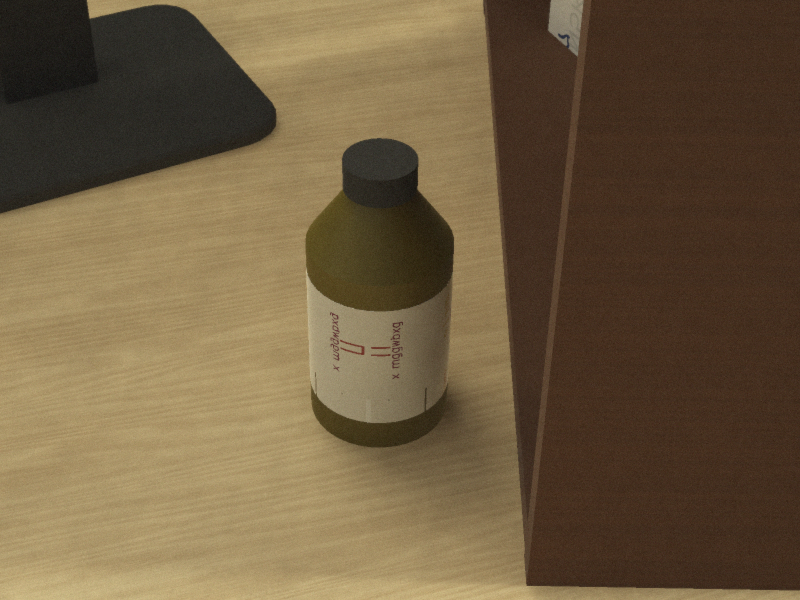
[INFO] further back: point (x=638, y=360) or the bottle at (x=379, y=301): the bottle at (x=379, y=301)
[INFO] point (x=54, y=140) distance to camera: 77cm
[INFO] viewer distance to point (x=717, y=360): 47cm
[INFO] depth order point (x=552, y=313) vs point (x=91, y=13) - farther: point (x=91, y=13)
